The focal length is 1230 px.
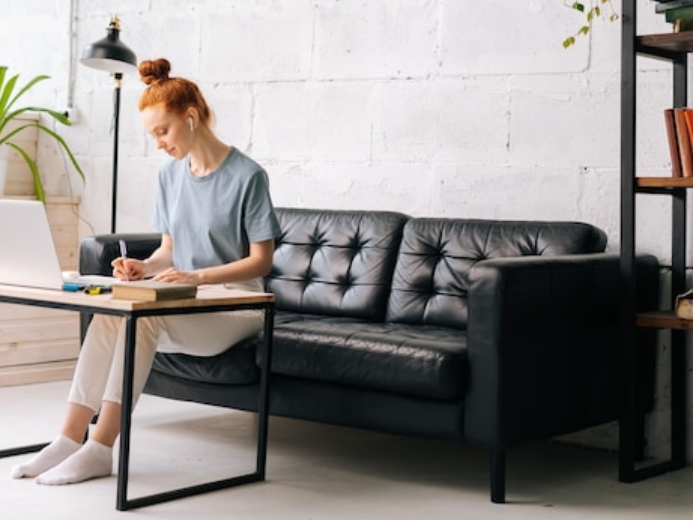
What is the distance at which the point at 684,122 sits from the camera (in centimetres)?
362

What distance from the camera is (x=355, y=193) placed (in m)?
4.80

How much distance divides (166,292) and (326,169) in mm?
1866

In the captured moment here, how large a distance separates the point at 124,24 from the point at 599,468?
302 centimetres

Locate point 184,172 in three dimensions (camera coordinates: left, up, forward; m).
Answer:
(0.50, 0.27, 3.78)

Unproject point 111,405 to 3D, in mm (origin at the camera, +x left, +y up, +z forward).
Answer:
(647, -400, 3408)

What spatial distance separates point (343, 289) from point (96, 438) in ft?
3.79

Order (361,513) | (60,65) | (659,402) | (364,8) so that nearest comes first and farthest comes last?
1. (361,513)
2. (659,402)
3. (364,8)
4. (60,65)

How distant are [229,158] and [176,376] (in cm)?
78

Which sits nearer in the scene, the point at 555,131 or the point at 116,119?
the point at 555,131

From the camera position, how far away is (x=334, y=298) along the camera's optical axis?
14.1 feet

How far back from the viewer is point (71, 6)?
19.0ft

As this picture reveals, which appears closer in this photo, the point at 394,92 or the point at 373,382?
the point at 373,382

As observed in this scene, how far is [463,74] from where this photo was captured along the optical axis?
4484mm

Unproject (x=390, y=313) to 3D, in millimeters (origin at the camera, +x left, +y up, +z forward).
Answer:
(-148, -181, 4172)

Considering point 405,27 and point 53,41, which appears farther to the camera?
point 53,41

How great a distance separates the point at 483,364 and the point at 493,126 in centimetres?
132

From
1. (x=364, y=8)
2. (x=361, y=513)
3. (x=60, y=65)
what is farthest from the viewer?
(x=60, y=65)

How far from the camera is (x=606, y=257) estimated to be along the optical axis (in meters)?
3.76

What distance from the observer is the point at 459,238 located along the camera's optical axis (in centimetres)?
411

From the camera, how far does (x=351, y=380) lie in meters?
3.57

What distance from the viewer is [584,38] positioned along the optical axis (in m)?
4.18

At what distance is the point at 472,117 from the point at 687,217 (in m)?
0.89
